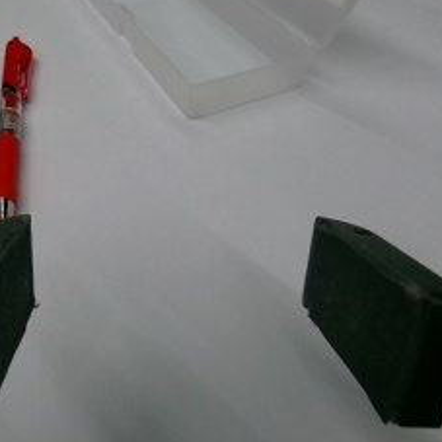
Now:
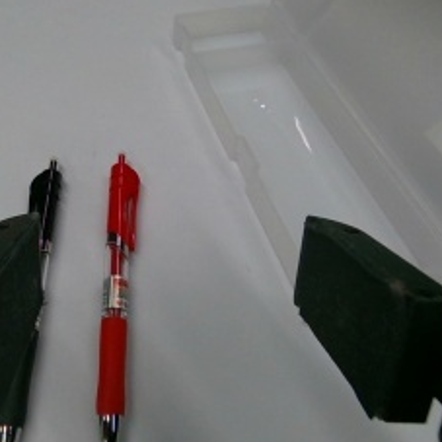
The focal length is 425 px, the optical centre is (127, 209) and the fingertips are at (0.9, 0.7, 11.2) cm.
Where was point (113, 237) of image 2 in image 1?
[7, 85]
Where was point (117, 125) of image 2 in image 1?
[13, 25]
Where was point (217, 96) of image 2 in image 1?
out of view
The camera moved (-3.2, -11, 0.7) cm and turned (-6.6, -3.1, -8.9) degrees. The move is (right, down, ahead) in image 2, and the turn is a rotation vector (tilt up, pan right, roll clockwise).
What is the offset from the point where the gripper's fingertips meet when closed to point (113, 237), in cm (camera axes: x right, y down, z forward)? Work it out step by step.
Match in image 1: (7, 85)
Lens distortion: small
Corrected for the turn = (7, 85) rotated by (6.6, 3.1, 8.9) degrees = (52, 16)
Disparity in y = 16 - 237 = -221 px
Pixels from centre = 16 - 209 = -193 px
Depth = (focal length * move down - pixels from centre * move ahead) / disparity = (425 * (-11) - (-193) * 0.7) / (-221) = (-4675 - (-135.1)) / (-221) = -4539.9 / (-221) = 20.5 cm
Right of the camera = (x - centre x) * depth / focal length = (113 - 127) * 20.5 / 425 = -0.7 cm
Down from the camera = (y - centre y) * depth / focal length = (237 - 209) * 20.5 / 425 = 1.4 cm
From the fingertips = (right, down, depth) - fingertips = (-0.7, 1.4, 20.5) - (0.9, 0.7, 11.2) = (-1.6, 0.7, 9.3) cm
Between the fingers? no
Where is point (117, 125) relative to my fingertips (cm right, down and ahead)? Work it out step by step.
Match in image 1: (13, 25)
Lens distortion: small
Corrected for the turn = (13, 25) rotated by (6.6, 3.1, 8.9) degrees = (66, -49)
Disparity in y = -49 - 125 = -174 px
Pixels from centre = -49 - 209 = -258 px
Depth = (focal length * move down - pixels from centre * move ahead) / disparity = (425 * (-11) - (-258) * 0.7) / (-174) = (-4675 - (-180.6)) / (-174) = -4494.4 / (-174) = 25.8 cm
Right of the camera = (x - centre x) * depth / focal length = (117 - 127) * 25.8 / 425 = -0.6 cm
Down from the camera = (y - centre y) * depth / focal length = (125 - 209) * 25.8 / 425 = -5.1 cm
From the fingertips = (right, down, depth) - fingertips = (-0.6, -5.1, 25.8) - (0.9, 0.7, 11.2) = (-1.5, -5.8, 14.6) cm
Between the fingers? no
